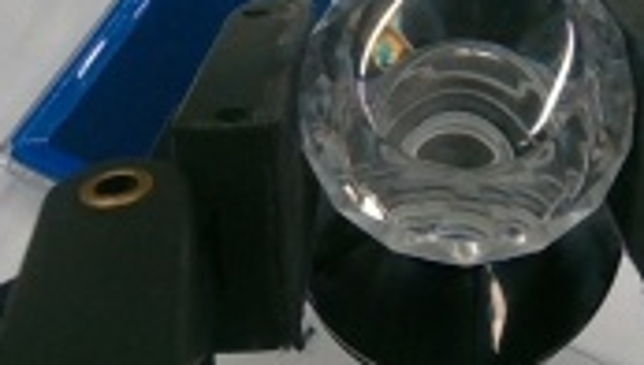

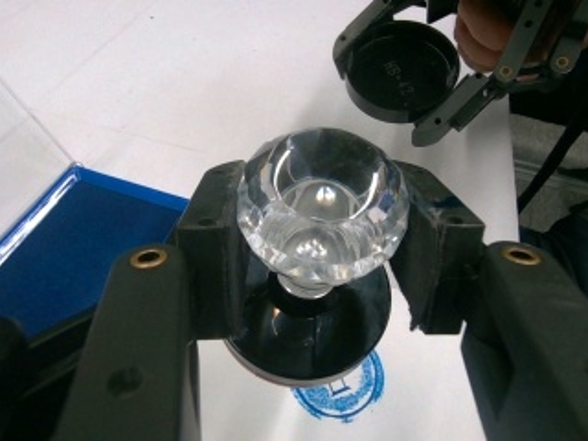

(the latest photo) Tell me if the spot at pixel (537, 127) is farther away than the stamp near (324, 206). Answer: Yes
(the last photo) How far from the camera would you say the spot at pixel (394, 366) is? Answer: 190 mm
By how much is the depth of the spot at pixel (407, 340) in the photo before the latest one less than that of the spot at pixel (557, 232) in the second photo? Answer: 236 mm
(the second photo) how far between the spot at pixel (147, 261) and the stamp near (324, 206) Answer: 33 mm
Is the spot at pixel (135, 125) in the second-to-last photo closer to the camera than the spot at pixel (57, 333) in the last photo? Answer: No
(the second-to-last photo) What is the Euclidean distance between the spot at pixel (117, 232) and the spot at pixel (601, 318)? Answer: 157 mm
